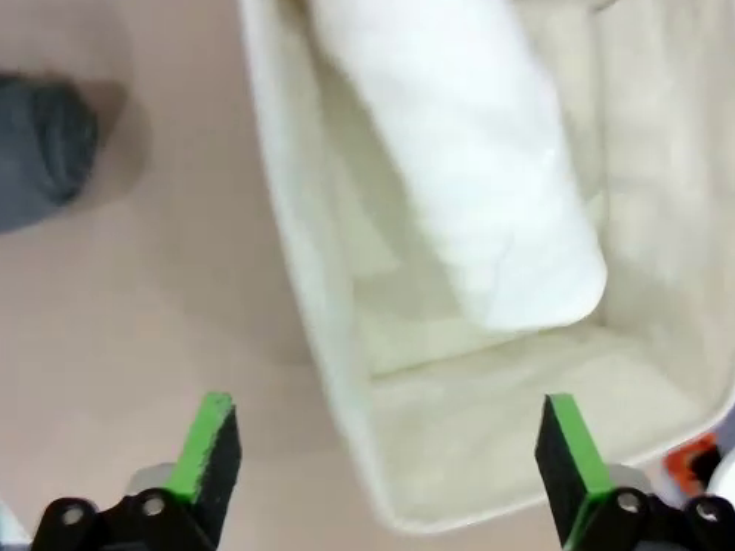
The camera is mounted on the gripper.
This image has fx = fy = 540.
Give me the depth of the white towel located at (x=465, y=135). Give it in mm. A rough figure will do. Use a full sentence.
In this image, the depth of the white towel located at (x=465, y=135) is roughly 220 mm.
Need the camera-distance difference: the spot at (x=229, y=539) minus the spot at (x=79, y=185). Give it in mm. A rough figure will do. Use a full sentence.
Relative to the camera, the spot at (x=229, y=539) is deeper than the spot at (x=79, y=185) by 152 mm.
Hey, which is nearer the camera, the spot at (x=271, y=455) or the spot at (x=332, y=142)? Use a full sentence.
Between the spot at (x=271, y=455) and the spot at (x=332, y=142), the one closer to the camera is the spot at (x=332, y=142).
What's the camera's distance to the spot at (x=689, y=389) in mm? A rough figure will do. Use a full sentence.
The distance from the camera to the spot at (x=689, y=389) is 273 mm.
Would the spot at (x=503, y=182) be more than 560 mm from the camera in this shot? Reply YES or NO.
NO
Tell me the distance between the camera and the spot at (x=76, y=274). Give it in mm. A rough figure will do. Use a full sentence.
From the lens, the spot at (x=76, y=274) is about 298 mm away.
